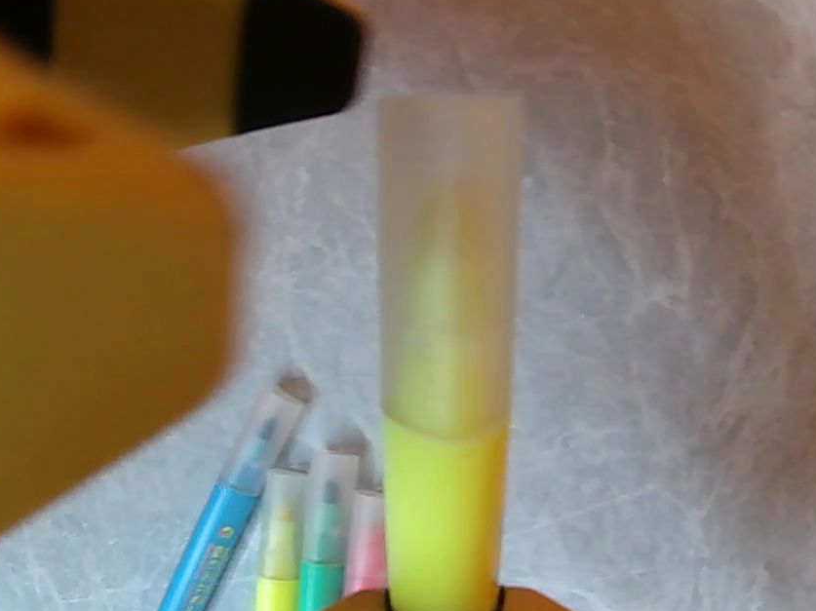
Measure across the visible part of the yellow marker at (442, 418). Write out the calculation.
Physical size ≈ 1.3 cm
Edges: (385, 418), (508, 418)
Apparent size = 508 - 385 = 123 px
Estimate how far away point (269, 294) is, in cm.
22.3
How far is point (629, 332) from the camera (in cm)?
18.5
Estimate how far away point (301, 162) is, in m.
0.232
